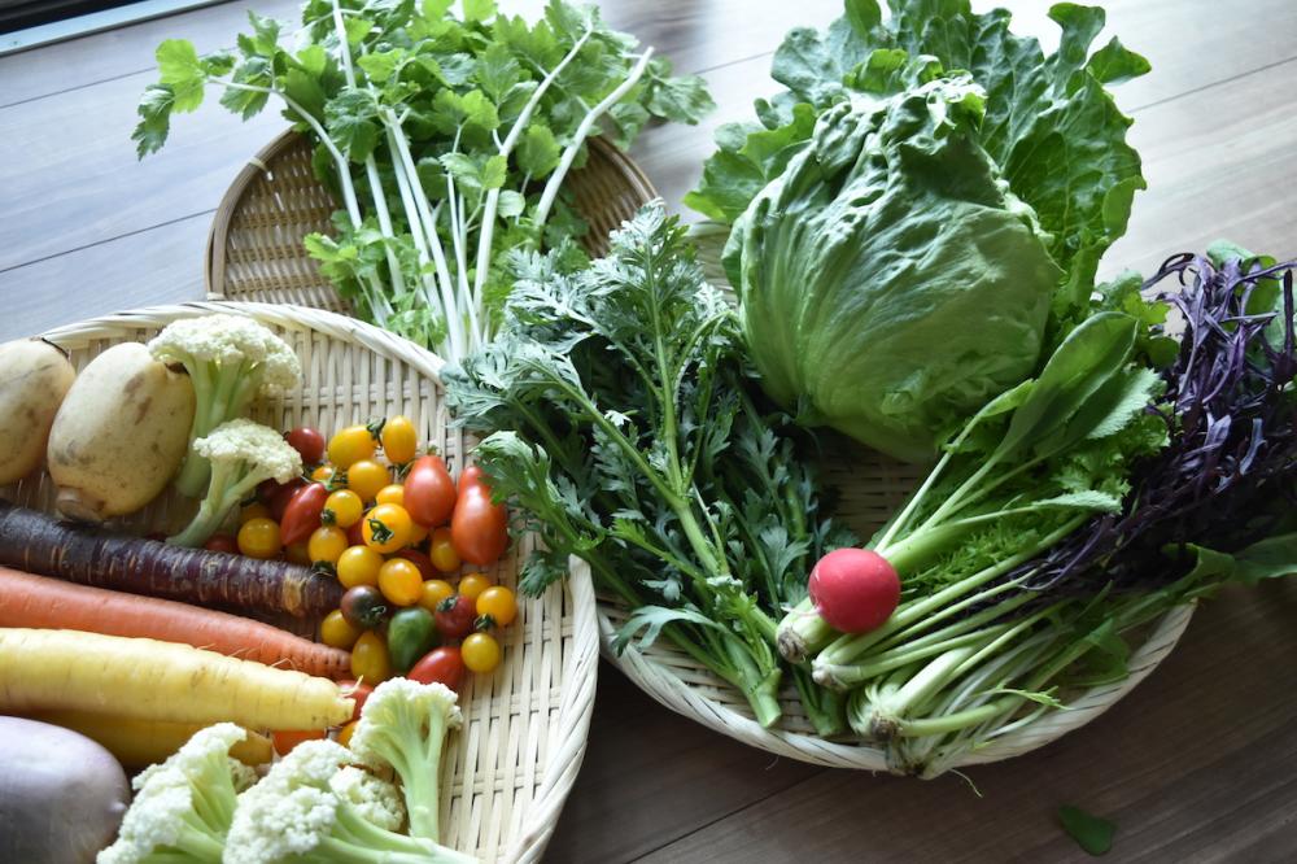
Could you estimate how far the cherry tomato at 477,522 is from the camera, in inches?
Approximately 24.0 in.
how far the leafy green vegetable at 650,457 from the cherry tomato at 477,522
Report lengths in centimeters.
Around 7.7 cm.
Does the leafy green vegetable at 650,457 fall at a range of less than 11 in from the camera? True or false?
false
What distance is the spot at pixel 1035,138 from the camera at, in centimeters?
Its depth is about 64.6 cm.
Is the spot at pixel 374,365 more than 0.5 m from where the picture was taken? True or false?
true
